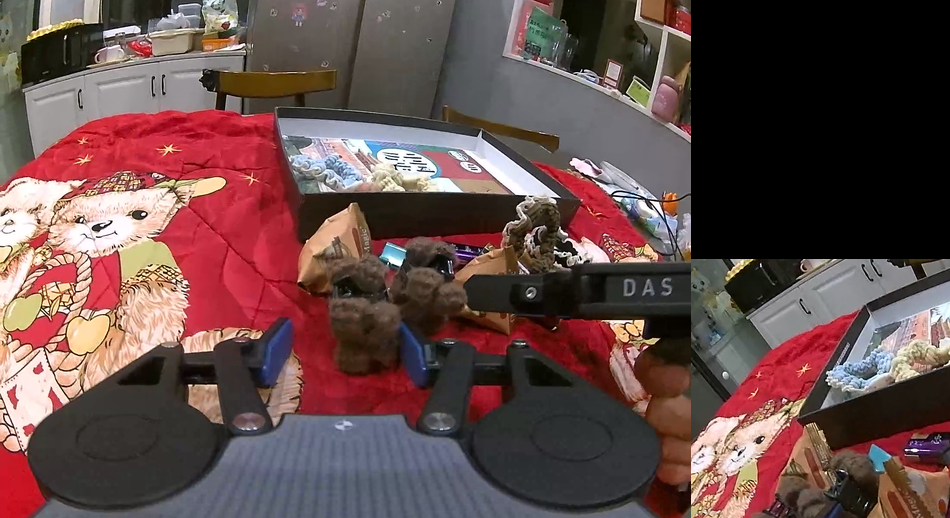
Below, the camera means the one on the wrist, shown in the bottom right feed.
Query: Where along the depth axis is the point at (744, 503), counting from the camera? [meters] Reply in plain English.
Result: Somewhere near 0.306 m.
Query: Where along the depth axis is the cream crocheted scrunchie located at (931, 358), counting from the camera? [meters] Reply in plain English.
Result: Somewhere near 0.260 m.
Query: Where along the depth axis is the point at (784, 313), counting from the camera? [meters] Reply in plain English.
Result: Somewhere near 2.146 m.
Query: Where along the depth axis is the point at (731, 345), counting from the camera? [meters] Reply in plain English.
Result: Somewhere near 2.292 m.
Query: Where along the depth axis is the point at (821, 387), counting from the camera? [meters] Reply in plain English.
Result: Somewhere near 0.312 m.
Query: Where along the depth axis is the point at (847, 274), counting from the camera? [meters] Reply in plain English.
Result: Somewhere near 1.851 m.
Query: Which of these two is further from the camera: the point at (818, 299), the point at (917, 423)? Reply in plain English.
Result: The point at (818, 299), it's more distant.
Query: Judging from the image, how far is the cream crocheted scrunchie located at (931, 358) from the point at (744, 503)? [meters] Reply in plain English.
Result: Somewhere around 0.219 m.
